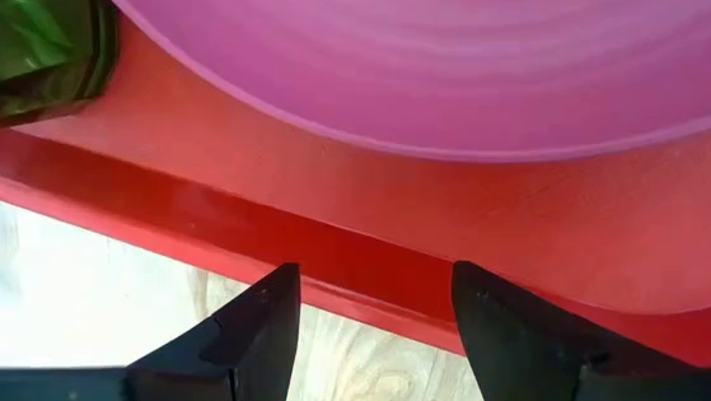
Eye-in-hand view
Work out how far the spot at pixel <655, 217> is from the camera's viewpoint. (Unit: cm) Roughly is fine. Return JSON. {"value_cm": 12}
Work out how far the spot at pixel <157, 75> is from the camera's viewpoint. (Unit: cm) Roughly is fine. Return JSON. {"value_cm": 14}
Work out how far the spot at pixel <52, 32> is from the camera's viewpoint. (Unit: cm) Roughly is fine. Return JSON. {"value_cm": 12}
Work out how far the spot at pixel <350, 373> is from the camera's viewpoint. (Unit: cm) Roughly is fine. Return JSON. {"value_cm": 15}
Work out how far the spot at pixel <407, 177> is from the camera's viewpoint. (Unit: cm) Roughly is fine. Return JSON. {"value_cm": 13}
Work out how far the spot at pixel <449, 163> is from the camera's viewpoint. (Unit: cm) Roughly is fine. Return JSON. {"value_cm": 13}
